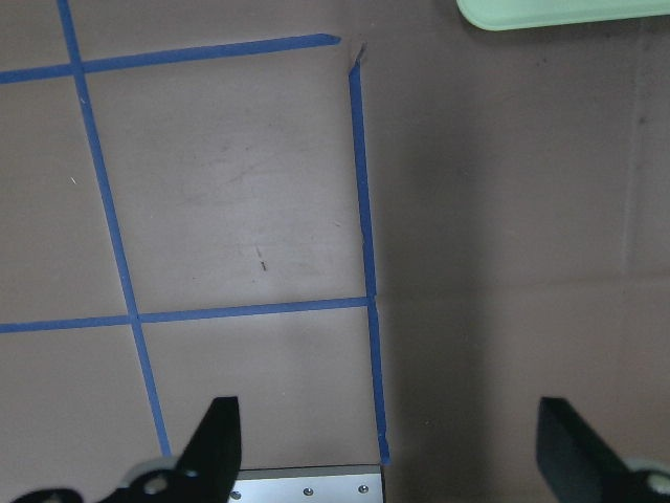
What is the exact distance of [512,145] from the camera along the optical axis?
0.436 m

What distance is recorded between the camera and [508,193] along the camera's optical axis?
1.473 feet

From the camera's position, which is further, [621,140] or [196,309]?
[196,309]

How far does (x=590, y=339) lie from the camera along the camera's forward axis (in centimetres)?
48.8

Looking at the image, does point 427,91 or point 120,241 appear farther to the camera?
point 120,241

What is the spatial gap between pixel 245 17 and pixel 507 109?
23.8 cm

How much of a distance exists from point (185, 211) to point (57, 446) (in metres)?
0.322

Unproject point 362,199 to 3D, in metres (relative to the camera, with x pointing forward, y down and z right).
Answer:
(0.454, -0.048, 0.018)

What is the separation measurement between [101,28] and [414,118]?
280 mm

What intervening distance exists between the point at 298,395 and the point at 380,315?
0.125 meters

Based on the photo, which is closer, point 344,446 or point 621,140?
point 621,140

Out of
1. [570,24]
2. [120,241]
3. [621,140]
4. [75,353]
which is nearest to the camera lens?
[570,24]

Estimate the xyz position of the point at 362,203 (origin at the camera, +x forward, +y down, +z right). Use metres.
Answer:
(0.455, -0.044, 0.018)

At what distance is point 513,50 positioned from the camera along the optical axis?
1.356 ft

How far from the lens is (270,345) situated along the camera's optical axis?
0.501m

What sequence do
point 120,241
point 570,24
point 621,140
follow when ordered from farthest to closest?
point 120,241
point 621,140
point 570,24

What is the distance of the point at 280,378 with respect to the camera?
512mm

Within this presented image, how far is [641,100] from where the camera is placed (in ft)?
1.384

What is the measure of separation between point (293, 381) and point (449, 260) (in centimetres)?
20.5

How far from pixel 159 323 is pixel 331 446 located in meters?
0.226

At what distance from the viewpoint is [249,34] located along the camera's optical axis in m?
0.415

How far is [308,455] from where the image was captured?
539 millimetres

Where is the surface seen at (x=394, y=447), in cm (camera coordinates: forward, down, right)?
(53.2, 21.4, 5.5)
